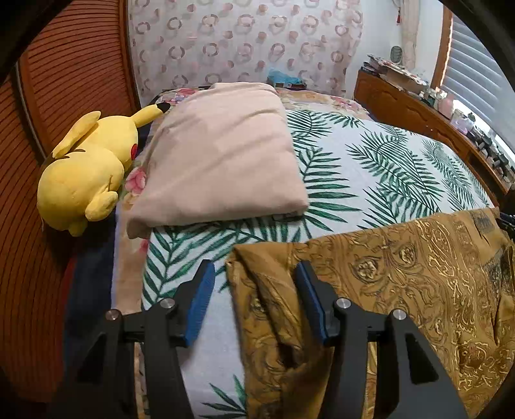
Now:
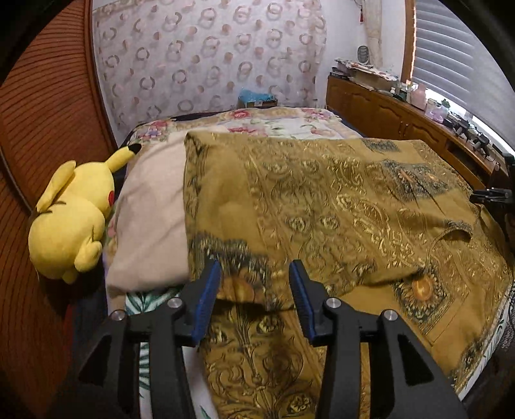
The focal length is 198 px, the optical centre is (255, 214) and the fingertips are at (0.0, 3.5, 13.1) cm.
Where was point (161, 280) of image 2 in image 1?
[204, 212]
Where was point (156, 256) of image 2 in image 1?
[201, 183]
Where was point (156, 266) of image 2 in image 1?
[200, 194]
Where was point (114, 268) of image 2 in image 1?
[144, 197]
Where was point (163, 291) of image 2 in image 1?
[202, 228]
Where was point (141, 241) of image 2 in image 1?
[182, 170]
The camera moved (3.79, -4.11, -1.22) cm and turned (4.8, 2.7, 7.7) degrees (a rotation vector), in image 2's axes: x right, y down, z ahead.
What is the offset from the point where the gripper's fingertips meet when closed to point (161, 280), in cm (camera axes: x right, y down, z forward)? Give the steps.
Match in image 1: (204, 212)
Lens distortion: too large to triangulate
Depth by eye ≈ 14.7 cm
Right of the camera ≈ -7.9 cm
Down from the camera ≈ 5.6 cm
Offset = (right, down, depth) − fingertips = (-7.9, 5.6, 14.7) − (0.0, 3.5, 13.1) = (-7.9, 2.1, 1.6) cm
Between the fingers? no
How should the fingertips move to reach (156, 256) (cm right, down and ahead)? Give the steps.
Match in image 1: (201, 183)
Lens distortion: too large to triangulate
Depth by eye ≈ 15.3 cm
Right of the camera ≈ -8.6 cm
Down from the camera ≈ 3.6 cm
Offset = (right, down, depth) − fingertips = (-8.6, 3.6, 15.3) − (0.0, 3.5, 13.1) = (-8.6, 0.1, 2.2) cm
Between the fingers? no
